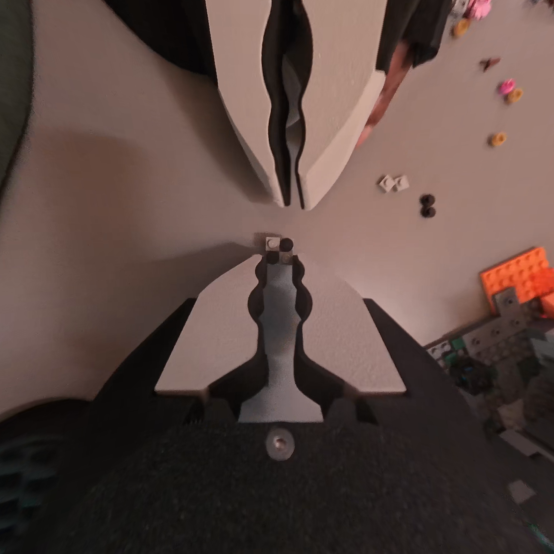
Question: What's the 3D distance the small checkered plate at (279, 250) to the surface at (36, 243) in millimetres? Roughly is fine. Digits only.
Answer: 141

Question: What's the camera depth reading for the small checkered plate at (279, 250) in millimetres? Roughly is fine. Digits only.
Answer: 141

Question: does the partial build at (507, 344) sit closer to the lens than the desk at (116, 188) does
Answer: Nope.

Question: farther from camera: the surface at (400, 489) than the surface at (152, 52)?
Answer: Nope.

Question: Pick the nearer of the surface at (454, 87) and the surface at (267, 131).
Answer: surface at (267, 131)

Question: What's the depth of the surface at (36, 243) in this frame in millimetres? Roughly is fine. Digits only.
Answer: 142

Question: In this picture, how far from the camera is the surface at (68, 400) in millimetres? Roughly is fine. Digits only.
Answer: 150

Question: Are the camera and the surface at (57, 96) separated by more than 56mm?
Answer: Yep.

